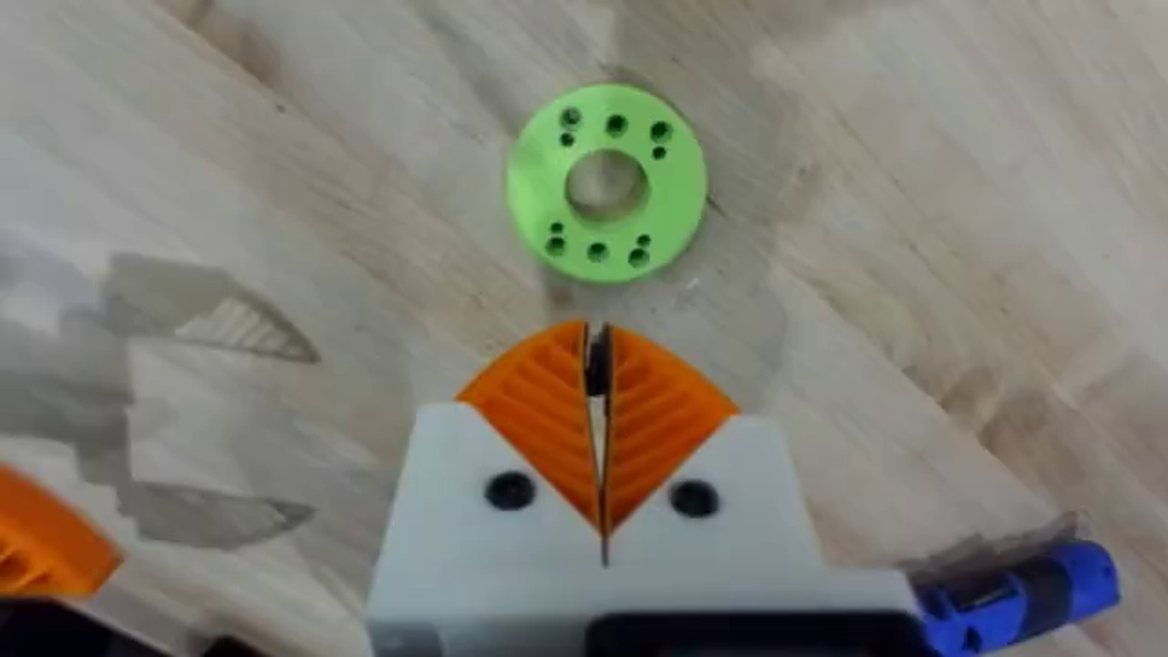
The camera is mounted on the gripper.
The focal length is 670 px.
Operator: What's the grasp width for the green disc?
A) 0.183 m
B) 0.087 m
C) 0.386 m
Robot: B)
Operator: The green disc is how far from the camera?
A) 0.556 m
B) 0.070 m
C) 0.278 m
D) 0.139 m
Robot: C)
